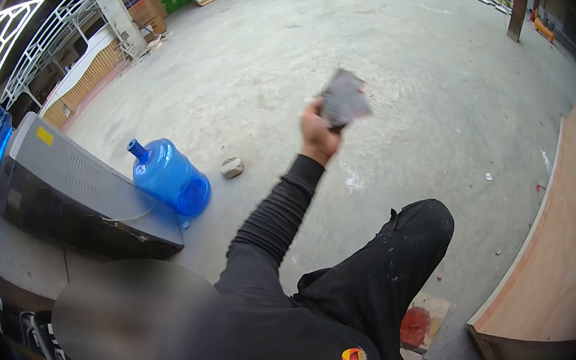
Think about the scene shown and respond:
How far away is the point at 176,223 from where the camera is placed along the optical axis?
100.8 centimetres

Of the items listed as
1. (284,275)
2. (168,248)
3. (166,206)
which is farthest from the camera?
(166,206)

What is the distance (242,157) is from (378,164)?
0.699 m

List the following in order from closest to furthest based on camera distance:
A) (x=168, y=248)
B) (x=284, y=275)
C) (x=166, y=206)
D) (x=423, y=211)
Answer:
(x=423, y=211), (x=284, y=275), (x=168, y=248), (x=166, y=206)

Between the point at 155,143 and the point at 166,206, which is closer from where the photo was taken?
the point at 155,143

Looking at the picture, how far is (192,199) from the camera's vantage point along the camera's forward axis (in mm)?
1028

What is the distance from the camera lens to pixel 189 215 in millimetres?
1024

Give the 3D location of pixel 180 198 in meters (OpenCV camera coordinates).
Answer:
(-0.569, 0.103, 1.046)

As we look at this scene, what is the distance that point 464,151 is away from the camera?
0.855 m

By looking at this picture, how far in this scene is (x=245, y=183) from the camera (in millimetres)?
1068

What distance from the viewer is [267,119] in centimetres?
122.9

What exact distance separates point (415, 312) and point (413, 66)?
4.922 feet

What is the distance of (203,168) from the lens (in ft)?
3.858

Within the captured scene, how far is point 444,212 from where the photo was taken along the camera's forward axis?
35.8cm

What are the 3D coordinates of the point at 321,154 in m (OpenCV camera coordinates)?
(0.064, -0.048, 0.408)

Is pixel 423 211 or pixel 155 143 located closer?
pixel 423 211

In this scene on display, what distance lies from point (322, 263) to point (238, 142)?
30.89 inches

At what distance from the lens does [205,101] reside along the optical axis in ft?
4.790

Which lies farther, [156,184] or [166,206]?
[166,206]

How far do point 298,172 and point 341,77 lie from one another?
0.222 metres

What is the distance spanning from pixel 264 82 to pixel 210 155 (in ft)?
2.095

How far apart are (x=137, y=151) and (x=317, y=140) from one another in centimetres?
72.1

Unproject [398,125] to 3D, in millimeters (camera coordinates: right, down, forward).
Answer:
(584, -282, 1012)
